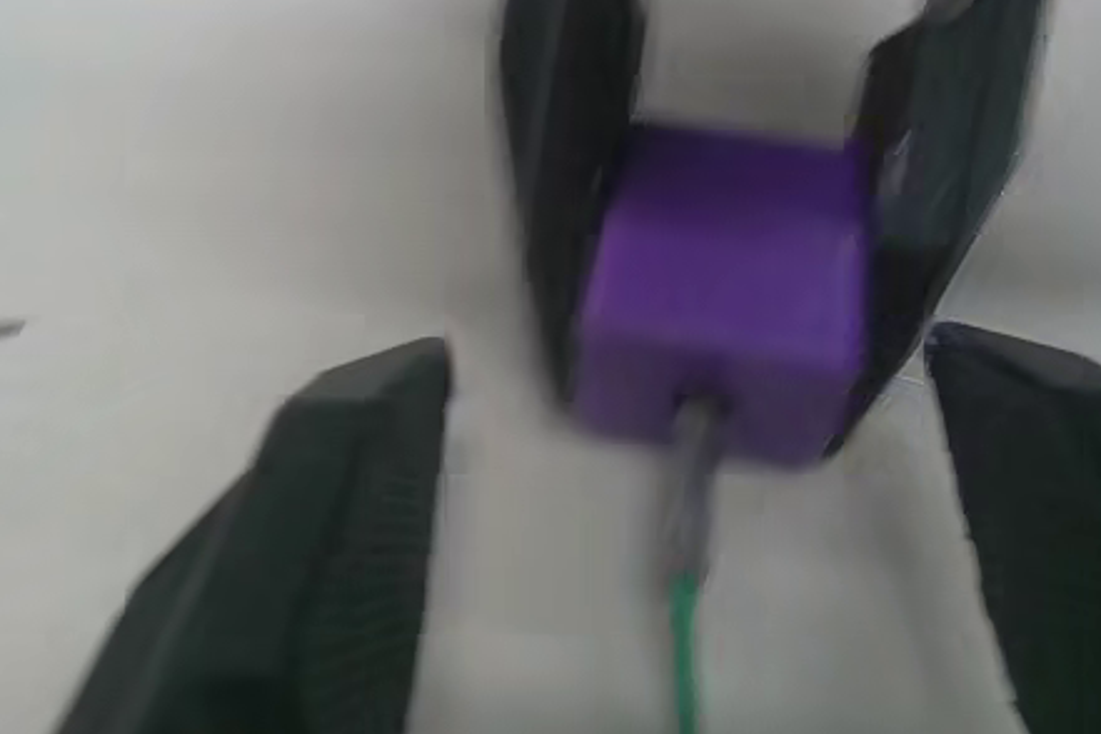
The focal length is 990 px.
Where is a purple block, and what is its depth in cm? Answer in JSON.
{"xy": [722, 288], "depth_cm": 10.8}
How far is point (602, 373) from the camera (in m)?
0.111
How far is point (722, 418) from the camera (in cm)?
11.2
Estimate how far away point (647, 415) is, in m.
0.116
